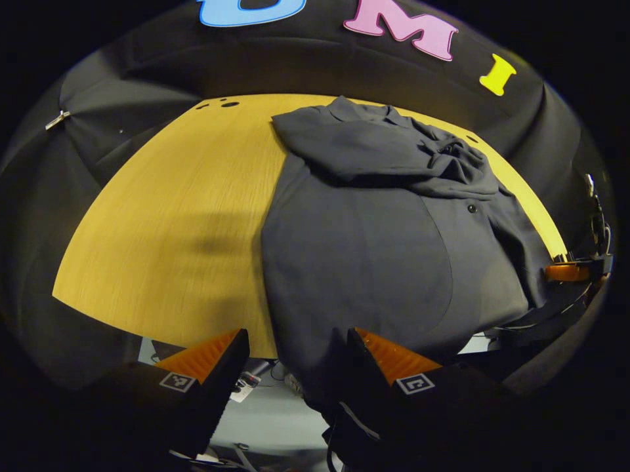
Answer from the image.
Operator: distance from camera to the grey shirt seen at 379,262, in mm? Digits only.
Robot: 183
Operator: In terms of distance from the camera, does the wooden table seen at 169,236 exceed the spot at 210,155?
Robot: No.
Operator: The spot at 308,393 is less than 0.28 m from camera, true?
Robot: Yes.
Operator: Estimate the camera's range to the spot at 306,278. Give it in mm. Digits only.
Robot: 168
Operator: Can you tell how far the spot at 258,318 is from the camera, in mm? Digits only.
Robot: 147
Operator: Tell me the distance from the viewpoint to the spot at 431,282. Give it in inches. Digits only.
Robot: 6.9
